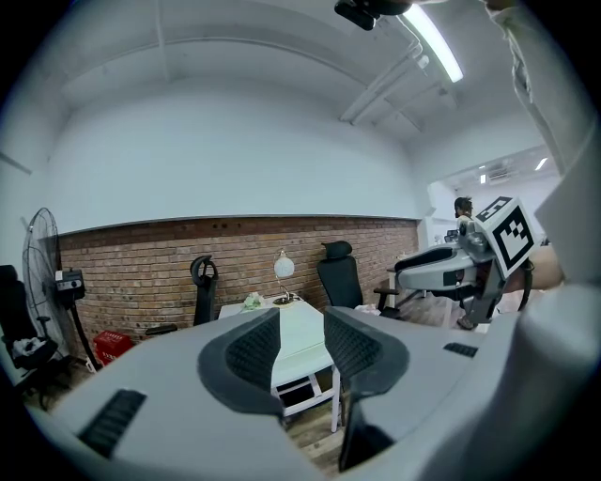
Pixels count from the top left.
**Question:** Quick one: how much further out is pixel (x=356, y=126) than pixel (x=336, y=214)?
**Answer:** about 271 millimeters

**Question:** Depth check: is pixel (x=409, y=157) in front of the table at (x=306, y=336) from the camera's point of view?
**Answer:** no

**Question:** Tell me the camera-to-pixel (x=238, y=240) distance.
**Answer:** about 1072 millimeters

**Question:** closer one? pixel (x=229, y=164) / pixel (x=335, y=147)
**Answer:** pixel (x=229, y=164)

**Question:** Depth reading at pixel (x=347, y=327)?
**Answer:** about 80 millimeters

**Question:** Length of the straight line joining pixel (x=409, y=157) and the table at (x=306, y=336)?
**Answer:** about 3412 millimeters

